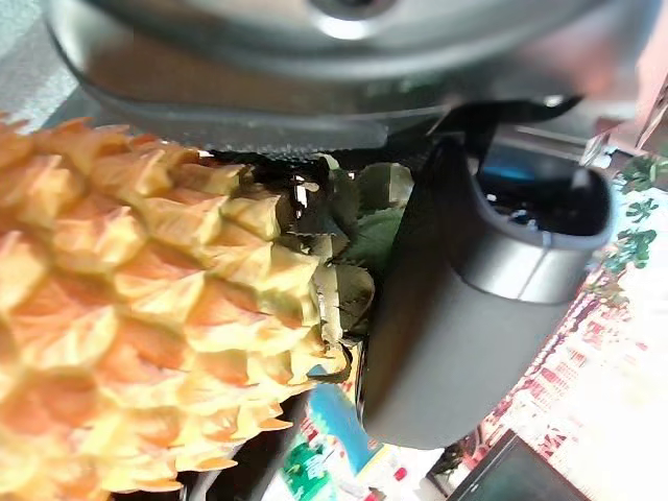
In camera coordinates, the point at (198, 217) has a depth of 2.7 inches.
The camera depth at the point at (552, 289) is 2.1 inches.
The direct distance between the point at (309, 326) and the point at (143, 479) works out to 2.4 inches.
From the viewpoint, the point at (365, 361) is farther than the point at (548, 137) by approximately 1.0 inches.
